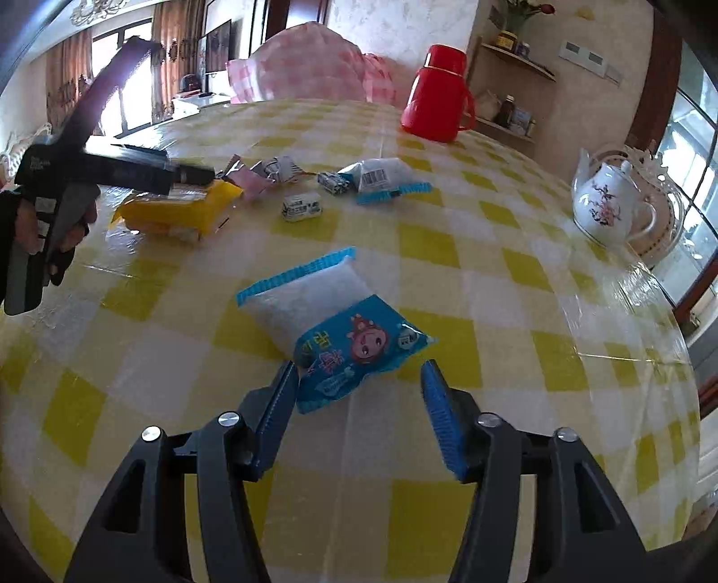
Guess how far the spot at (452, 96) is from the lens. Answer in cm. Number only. 44.6
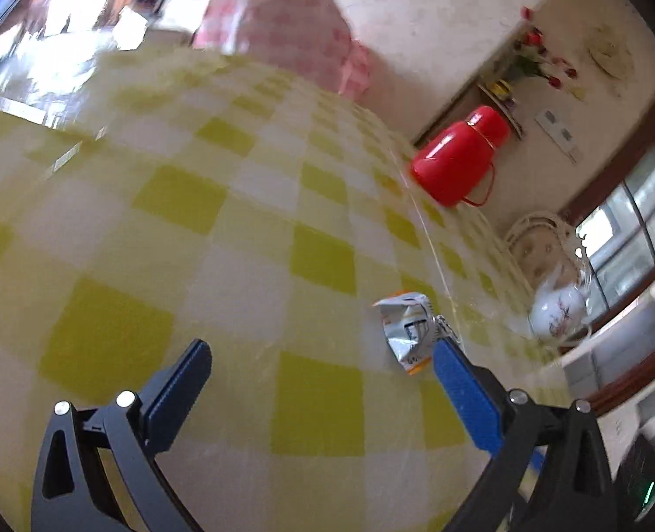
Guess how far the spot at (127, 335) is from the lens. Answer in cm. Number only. 9.4
